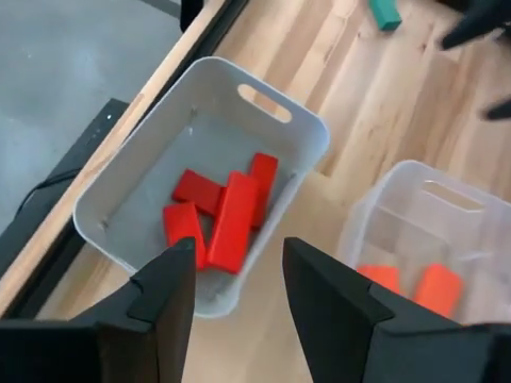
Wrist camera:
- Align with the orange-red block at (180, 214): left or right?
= left
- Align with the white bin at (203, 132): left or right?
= left
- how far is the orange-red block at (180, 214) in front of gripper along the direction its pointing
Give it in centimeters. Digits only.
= 18.7
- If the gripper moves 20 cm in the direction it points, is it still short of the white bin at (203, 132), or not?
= Yes.
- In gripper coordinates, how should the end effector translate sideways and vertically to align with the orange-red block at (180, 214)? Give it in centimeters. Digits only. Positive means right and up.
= [-4.1, -6.6]
